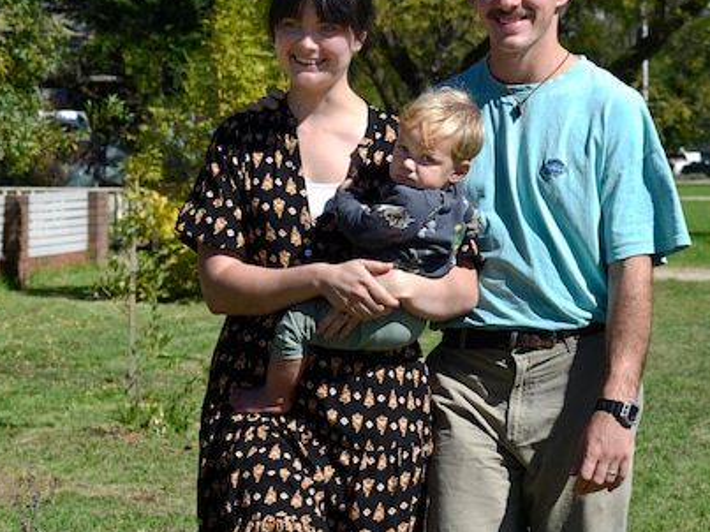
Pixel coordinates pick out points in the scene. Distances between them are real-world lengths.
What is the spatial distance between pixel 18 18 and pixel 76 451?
270 inches

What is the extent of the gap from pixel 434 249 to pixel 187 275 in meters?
14.7

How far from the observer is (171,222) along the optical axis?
16466 millimetres

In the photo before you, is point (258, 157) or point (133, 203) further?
point (133, 203)

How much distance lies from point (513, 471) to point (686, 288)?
16914 mm

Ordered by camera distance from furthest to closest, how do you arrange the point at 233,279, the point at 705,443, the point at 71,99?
the point at 71,99
the point at 705,443
the point at 233,279

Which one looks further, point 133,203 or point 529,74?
point 133,203

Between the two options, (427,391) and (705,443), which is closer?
(427,391)

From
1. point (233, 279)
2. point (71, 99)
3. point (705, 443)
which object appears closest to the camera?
point (233, 279)

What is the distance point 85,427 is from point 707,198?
1738 inches

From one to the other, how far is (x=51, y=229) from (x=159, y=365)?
8.87m

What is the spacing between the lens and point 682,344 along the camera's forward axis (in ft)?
47.2

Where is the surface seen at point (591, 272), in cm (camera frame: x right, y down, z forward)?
(52, 1, 371)

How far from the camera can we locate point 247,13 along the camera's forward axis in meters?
16.3

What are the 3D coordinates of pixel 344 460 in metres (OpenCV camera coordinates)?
(-0.02, 0.40, 3.46)

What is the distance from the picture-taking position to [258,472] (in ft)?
11.1

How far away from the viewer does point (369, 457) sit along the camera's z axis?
3.48m

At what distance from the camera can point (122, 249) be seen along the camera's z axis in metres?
18.5

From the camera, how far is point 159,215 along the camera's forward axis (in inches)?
655

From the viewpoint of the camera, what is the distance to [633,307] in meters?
3.59

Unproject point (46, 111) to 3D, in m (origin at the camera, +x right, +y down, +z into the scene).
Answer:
(-3.80, -1.90, 20.54)

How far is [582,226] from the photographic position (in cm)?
367

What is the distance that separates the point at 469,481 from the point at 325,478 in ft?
1.23
